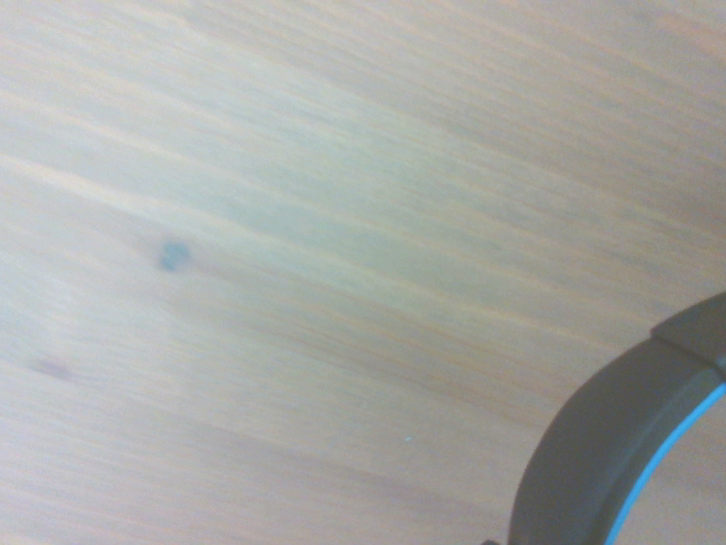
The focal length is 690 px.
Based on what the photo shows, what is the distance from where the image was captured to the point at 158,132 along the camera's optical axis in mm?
165

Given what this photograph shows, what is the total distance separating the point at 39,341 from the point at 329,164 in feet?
0.278

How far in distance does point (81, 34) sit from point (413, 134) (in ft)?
0.265

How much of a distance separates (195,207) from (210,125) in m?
0.020

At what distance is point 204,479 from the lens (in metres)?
0.180

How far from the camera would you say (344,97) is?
0.165 metres

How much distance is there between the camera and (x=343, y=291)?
173 millimetres

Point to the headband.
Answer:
[618,455]

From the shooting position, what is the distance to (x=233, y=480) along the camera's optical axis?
18.1cm

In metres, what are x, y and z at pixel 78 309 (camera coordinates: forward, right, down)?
(0.172, -0.071, 0.011)

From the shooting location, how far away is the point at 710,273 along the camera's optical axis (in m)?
0.174

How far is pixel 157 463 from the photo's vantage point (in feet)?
0.587

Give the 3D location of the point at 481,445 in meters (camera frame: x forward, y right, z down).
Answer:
(0.181, 0.031, 0.047)

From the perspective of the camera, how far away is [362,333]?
175 mm
